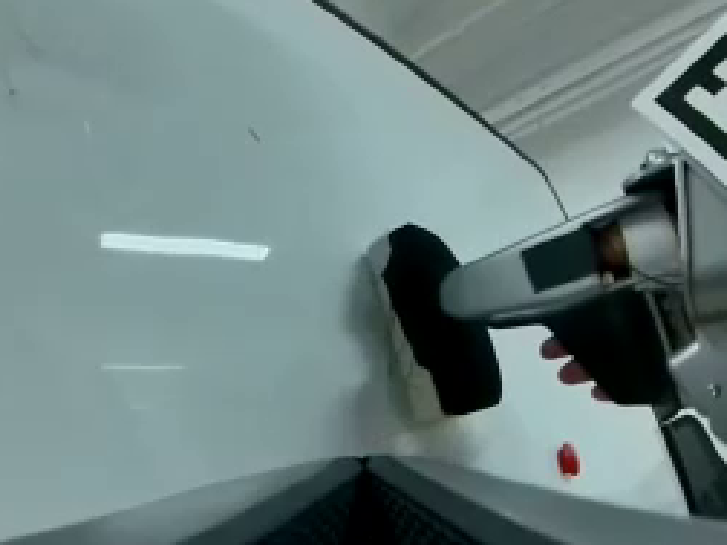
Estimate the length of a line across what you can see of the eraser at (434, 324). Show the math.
Real size ≈ 10.8 cm
Edge pixels: (401, 225), (464, 414)
Size in pixels = √((464 − 401)² + (414 − 225)²) = 199 px
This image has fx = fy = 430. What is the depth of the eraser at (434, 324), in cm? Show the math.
Distance = focal length × real size ÷ size in pixels = 430 × 10.8 ÷ 199 = 23.3 cm
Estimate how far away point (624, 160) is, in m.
2.305
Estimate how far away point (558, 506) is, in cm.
7.0
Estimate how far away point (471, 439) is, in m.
0.248
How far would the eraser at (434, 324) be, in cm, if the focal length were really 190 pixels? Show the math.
Distance = focal length × real size ÷ size in pixels = 190 × 10.8 ÷ 199 = 10.3 cm
